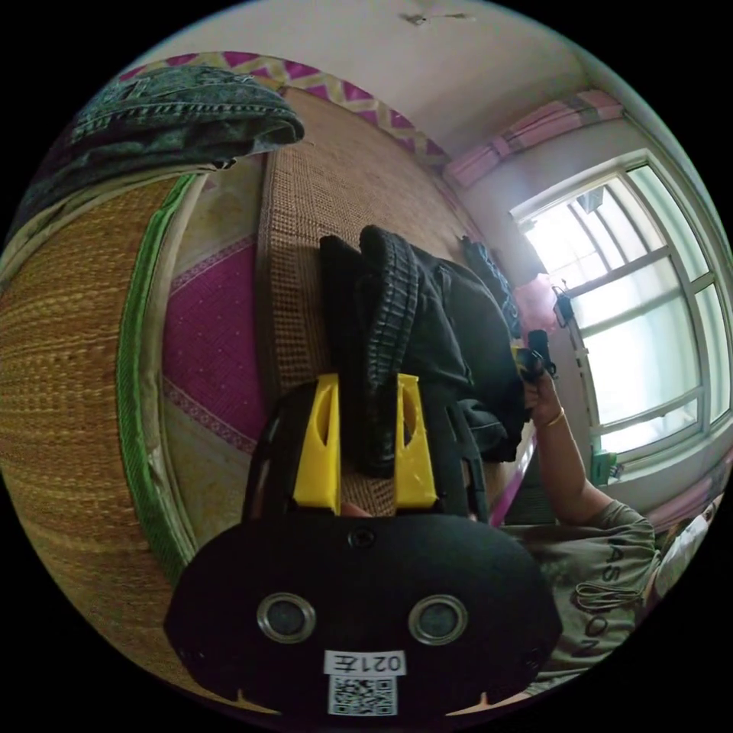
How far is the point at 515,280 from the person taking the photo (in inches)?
42.61

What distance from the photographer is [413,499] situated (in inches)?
2.40

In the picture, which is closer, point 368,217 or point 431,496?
point 431,496

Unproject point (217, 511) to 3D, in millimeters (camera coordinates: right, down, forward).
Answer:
(-100, 90, 101)

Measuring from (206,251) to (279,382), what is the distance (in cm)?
13.3

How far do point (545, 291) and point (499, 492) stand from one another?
3.106 feet

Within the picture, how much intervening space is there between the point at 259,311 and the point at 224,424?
0.09 meters

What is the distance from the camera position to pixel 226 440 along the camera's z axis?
12.0 centimetres

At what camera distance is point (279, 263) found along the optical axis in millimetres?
167

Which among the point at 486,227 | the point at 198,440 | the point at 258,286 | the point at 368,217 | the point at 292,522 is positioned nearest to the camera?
the point at 292,522

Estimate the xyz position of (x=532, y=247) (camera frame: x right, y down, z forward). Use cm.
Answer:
(100.6, -77.9, 96.7)

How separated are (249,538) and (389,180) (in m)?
0.67

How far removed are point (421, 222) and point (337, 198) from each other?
273 millimetres

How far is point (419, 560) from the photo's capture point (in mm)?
40

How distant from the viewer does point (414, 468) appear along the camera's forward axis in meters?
0.07

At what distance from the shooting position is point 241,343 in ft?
0.47

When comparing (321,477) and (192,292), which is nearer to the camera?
(321,477)

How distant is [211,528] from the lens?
94 millimetres

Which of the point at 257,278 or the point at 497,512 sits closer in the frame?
the point at 257,278

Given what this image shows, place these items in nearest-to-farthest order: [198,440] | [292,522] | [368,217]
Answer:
[292,522]
[198,440]
[368,217]

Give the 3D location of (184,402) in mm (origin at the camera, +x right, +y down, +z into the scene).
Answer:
(-121, 19, 108)

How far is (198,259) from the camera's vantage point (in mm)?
129

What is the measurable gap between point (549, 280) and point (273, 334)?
1170 mm
